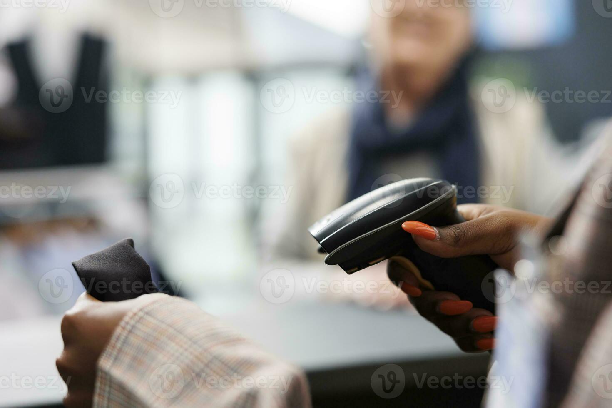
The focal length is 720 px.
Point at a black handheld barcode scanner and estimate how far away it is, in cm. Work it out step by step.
Pixel: (387, 237)
Endpoints: (330, 213), (494, 269)
Size in the image = √((494 - 330)² + (269 - 213)²) = 173 px
True size ≈ 12.8 cm
Distance from the camera = focal length × true size / size in the image = 720 × 12.8 / 173 = 53.3 cm
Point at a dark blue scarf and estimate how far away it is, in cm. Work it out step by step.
Pixel: (422, 134)
Endpoints: (349, 153), (475, 122)
Size in the image = √((475 - 349)² + (153 - 122)²) = 130 px
True size ≈ 24.8 cm
Distance from the camera = focal length × true size / size in the image = 720 × 24.8 / 130 = 137.4 cm
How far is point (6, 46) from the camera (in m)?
1.769
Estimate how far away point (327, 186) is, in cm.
146.8
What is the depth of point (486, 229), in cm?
55.9
